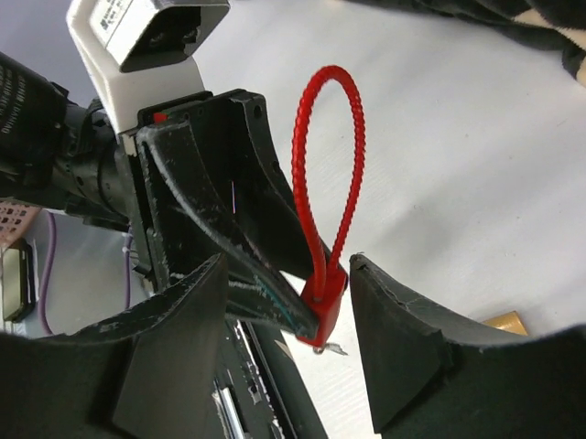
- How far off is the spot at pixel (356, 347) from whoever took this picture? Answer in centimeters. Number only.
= 34.2
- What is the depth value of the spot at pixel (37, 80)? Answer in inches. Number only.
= 7.1
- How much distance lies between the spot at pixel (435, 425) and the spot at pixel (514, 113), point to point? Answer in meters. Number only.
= 0.325
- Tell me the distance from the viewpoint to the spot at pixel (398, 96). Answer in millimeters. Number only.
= 375
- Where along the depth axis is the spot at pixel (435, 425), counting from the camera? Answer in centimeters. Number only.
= 7.0
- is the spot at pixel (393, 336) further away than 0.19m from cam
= no
